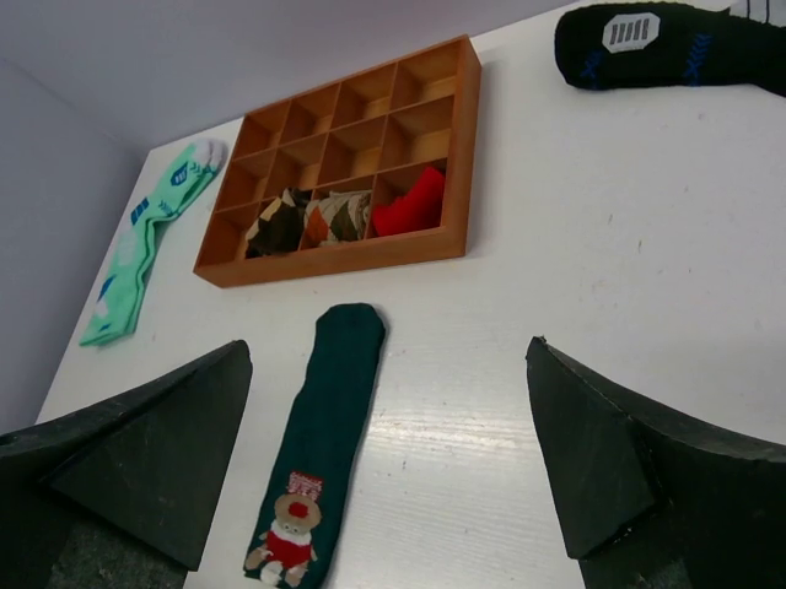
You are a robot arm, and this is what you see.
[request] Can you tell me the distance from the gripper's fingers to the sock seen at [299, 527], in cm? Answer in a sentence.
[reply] I'd put it at 34.4 centimeters.
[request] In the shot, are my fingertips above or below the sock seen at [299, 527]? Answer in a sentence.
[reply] In the shot, the fingertips are above the sock seen at [299, 527].
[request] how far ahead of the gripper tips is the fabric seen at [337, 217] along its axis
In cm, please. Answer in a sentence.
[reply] I'd say 29.8 centimeters.
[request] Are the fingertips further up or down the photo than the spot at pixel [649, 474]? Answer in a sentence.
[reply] The fingertips are further up in the photo.
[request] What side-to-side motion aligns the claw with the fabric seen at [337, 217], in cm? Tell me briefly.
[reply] 6.6 centimeters left, roughly.
